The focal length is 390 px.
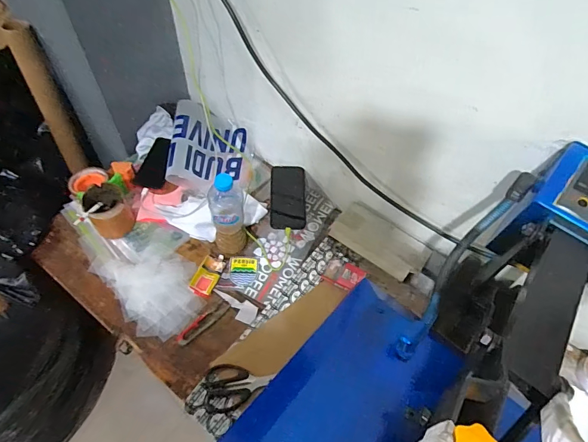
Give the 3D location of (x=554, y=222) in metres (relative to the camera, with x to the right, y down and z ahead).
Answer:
(0.317, 0.002, 0.468)

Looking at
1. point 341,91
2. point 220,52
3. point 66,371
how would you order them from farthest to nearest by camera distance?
point 66,371, point 220,52, point 341,91

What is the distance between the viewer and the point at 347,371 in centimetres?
48.0

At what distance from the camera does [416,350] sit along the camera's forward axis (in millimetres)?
500

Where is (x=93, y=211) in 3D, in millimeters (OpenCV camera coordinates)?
(-416, -20, 803)

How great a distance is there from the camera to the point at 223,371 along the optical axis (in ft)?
2.18

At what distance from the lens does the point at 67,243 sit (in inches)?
33.44

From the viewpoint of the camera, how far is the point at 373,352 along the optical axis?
1.641 ft

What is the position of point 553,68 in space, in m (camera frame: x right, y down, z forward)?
(0.324, -0.189, 0.481)

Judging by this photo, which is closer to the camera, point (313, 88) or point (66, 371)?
point (313, 88)

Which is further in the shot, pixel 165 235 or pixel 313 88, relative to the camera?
pixel 165 235

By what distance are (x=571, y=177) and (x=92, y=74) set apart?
0.92m

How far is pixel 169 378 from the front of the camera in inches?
27.69

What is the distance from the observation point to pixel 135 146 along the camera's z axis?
1017mm

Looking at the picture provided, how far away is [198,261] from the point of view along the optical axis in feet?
2.75

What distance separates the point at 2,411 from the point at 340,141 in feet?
3.14

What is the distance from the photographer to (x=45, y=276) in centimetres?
82.1

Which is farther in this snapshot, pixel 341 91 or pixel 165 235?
pixel 165 235

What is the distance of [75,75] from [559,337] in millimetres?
1068

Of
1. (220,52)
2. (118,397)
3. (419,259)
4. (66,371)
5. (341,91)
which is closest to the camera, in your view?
(341,91)

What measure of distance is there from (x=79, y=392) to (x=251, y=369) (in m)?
0.80

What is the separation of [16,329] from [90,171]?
372 millimetres

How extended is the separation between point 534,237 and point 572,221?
1.79 inches
